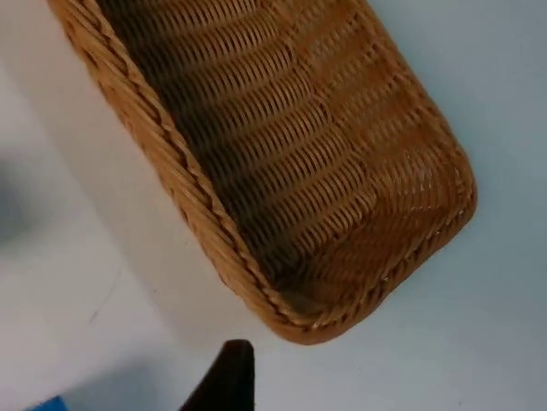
Question: Give the depth of the spot at pixel [494, 108] relative to the camera.
A. 21.9 cm
B. 13.9 cm
C. 54.8 cm
D. 34.7 cm
Answer: C

Question: Please tell me the depth of the spot at pixel [353, 214] as seen from the camera.
A. 77.6 cm
B. 40.1 cm
Answer: B

Question: What's the camera depth reading for the spot at pixel [362, 300]?
A. 17.3 cm
B. 30.0 cm
Answer: B

Question: Please tell me the depth of the spot at pixel [462, 211] as seen from the camera.
A. 9.0 cm
B. 23.0 cm
C. 36.6 cm
D. 14.4 cm
Answer: C

Question: Estimate the distance that separates the spot at pixel [353, 214] and the spot at pixel [278, 104].
A. 18.7 cm
B. 9.4 cm
Answer: B

